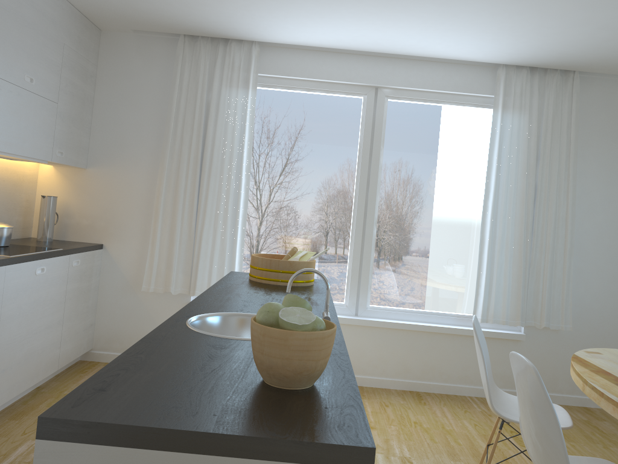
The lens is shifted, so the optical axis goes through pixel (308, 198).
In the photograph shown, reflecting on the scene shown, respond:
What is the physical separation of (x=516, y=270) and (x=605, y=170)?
1.13 m

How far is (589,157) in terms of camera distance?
14.4 ft

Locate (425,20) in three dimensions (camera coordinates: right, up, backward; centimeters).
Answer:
(78, 118, -356)

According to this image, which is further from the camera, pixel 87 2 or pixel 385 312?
pixel 385 312

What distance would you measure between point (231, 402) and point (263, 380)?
166mm

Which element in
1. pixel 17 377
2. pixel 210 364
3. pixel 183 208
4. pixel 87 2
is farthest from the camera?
pixel 183 208

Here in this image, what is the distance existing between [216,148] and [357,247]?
1.41 metres

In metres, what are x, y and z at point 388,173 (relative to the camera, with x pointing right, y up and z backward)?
(0.67, 0.21, -4.49)

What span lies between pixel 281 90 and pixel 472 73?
159cm

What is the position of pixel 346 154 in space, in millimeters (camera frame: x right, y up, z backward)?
(312, 369, -4490)

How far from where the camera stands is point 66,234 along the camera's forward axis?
4372 mm

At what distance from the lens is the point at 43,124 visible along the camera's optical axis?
3623 mm

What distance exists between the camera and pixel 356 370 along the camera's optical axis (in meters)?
4.35

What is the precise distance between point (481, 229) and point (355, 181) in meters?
1.10

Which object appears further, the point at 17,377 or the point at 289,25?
the point at 289,25

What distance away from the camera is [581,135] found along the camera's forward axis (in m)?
4.41

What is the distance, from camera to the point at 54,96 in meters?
3.75

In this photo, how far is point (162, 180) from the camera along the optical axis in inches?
170

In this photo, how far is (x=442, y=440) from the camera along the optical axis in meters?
3.39

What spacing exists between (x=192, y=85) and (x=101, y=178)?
1072mm

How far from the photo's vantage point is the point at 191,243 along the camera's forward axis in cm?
429

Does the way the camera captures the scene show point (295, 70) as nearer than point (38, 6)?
No

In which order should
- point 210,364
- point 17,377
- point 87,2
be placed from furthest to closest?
point 87,2 → point 17,377 → point 210,364
